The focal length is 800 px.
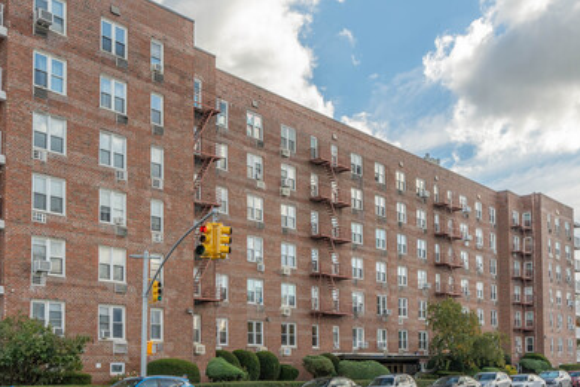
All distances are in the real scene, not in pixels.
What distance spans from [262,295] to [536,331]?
42279mm

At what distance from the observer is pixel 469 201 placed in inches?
2886

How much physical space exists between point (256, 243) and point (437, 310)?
632 inches

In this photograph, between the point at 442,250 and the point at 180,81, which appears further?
the point at 442,250

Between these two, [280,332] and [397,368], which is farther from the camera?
[397,368]

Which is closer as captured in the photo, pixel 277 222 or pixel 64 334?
pixel 64 334

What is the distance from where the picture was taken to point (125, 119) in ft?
117

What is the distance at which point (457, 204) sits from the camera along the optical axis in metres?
69.9

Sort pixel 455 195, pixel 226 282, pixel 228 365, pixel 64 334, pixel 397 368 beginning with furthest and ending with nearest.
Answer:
pixel 455 195 → pixel 397 368 → pixel 226 282 → pixel 228 365 → pixel 64 334

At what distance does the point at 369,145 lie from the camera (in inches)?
2333

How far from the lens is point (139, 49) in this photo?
37.0 m

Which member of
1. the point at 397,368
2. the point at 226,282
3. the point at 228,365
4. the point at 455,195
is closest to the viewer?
the point at 228,365

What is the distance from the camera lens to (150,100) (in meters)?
37.2

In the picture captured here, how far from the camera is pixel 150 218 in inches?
1432

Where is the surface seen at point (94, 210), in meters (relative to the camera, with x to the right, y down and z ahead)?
(-8.39, 0.74, 33.84)

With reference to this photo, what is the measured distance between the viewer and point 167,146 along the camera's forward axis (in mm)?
37679

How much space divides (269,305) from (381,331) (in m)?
12.6

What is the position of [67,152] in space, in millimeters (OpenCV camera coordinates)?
(-9333, -1720, 32990)

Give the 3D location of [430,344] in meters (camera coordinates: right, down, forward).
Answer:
(9.73, 10.52, 56.99)

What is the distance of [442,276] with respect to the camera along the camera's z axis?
217ft

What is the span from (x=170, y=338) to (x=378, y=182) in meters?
27.3

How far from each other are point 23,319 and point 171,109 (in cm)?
1356

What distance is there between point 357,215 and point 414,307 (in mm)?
9788
